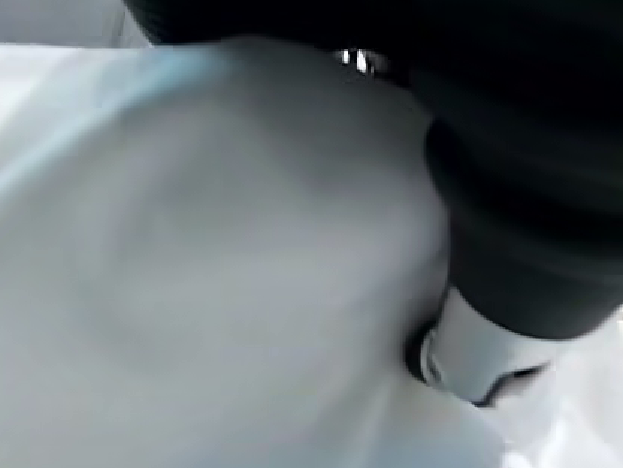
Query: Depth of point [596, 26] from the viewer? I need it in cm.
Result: Maybe 5 cm.
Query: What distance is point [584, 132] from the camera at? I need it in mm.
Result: Roughly 61 mm from the viewpoint.
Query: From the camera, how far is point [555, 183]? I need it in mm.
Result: Roughly 72 mm from the viewpoint.
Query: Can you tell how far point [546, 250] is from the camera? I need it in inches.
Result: About 3 in from the camera.
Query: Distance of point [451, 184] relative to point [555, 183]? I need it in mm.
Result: About 20 mm, straight-line.
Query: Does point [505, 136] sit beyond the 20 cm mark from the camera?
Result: No.
